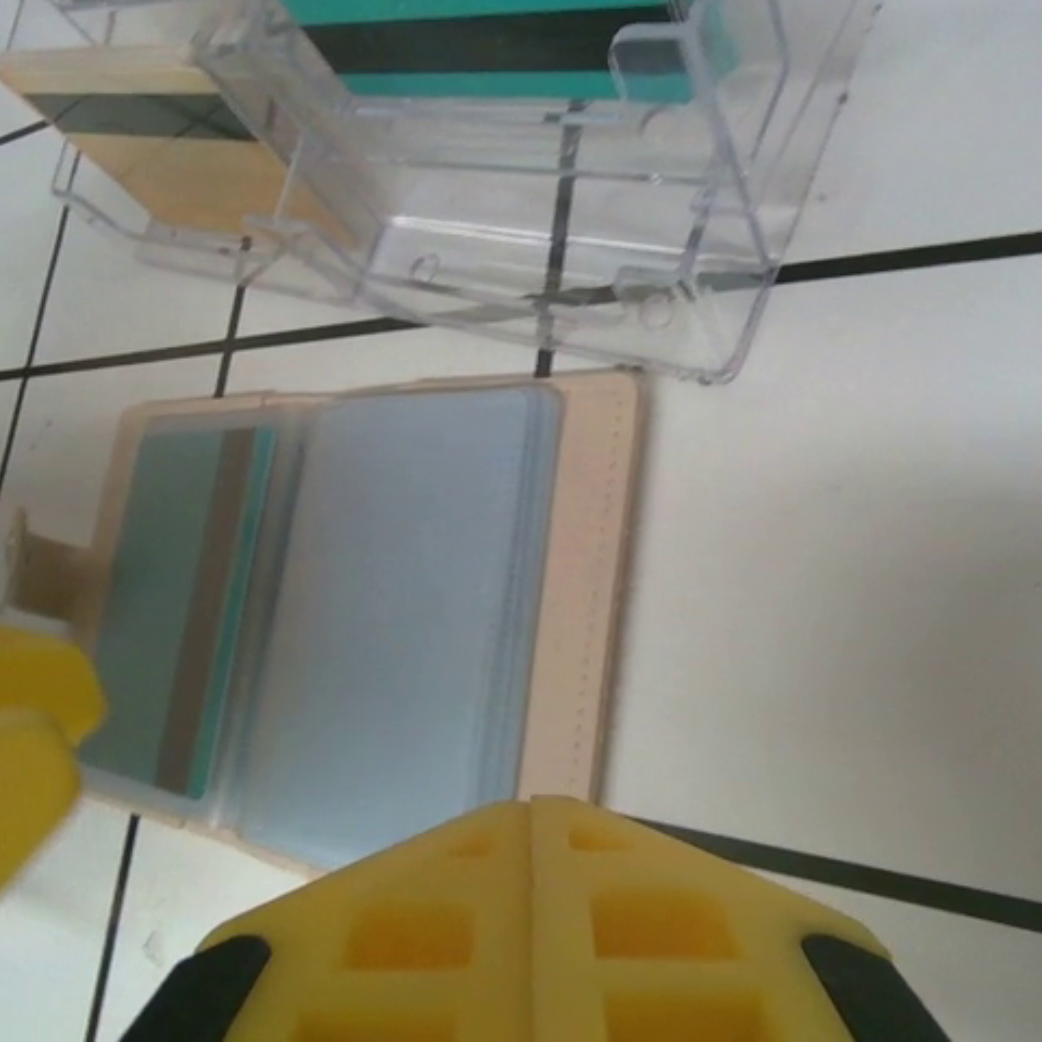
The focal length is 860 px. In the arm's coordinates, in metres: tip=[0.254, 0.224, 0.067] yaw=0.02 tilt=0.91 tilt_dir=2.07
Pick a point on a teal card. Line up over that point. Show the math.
Teal card: pixel (185, 608)
Going straight down, the gripper lands at: (709, 829)
Gap right in the image ≈ -0.127 m
Gap up in the image ≈ 0.053 m
Image right, in the arm's axes = (cos(yaw), sin(yaw)) = (cos(0.02), sin(0.02)) = (1.000, 0.020)
Image up, in the arm's axes = (-sin(yaw), cos(yaw)) = (-0.020, 1.000)
Move = gap right × image right + gap up × image up = -0.127 × (1.000, 0.020) + 0.053 × (-0.020, 1.000) = (-0.128, 0.050) m
Target = tip + move = (0.254, 0.224) + (-0.128, 0.050) = (0.126, 0.274) m
Length of the move = √((-0.128)² + 0.050²) = 0.137 m
Lined up before moving (within 0.02 m)? 0.137 ≥ 0.02, so no
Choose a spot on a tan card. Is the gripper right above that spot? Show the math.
Tan card: pixel (146, 98)
Going straight down, the gripper lands at: (709, 829)
Gap right in the image ≈ -0.095 m
Gap up in the image ≈ 0.154 m
Image right, in the arm's axes = (cos(yaw), sin(yaw)) = (cos(0.02), sin(0.02)) = (1.000, 0.020)
Image up, in the arm's axes = (-sin(yaw), cos(yaw)) = (-0.020, 1.000)
Move = gap right × image right + gap up × image up = -0.095 × (1.000, 0.020) + 0.154 × (-0.020, 1.000) = (-0.098, 0.152) m
Target = tip + move = (0.254, 0.224) + (-0.098, 0.152) = (0.156, 0.376) m
Length of the move = √((-0.098)² + 0.152²) = 0.181 m
Lined up (within 0.02 m)? 0.181 ≥ 0.02, so no
